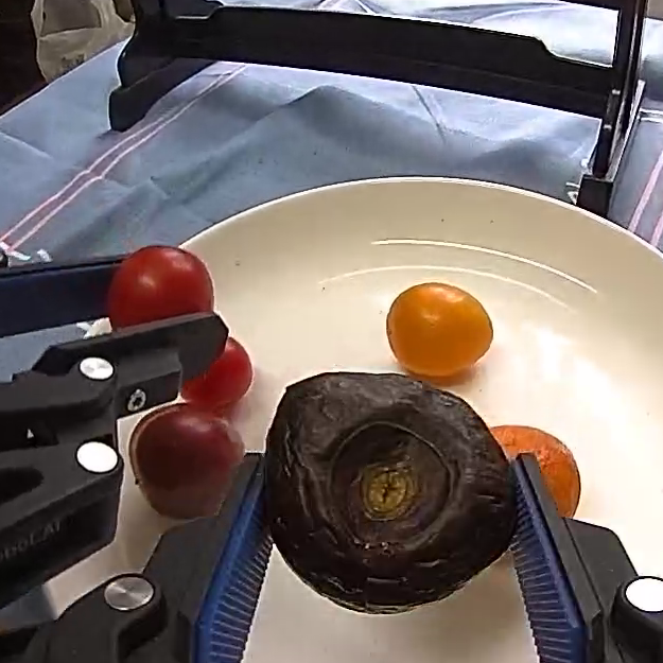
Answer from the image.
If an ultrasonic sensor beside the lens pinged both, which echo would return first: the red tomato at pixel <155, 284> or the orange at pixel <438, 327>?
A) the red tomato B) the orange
A) the red tomato
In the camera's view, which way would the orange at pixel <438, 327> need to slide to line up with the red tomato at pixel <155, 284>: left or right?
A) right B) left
B) left
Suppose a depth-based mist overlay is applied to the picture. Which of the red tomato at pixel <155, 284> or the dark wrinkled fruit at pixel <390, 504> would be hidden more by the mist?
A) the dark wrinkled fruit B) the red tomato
B) the red tomato
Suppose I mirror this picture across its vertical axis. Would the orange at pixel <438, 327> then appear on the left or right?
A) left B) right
A) left
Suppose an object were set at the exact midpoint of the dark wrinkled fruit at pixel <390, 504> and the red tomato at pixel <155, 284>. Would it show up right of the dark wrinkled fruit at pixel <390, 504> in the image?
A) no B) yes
A) no
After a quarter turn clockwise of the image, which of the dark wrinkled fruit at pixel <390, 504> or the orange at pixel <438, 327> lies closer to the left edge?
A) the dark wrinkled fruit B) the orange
A) the dark wrinkled fruit
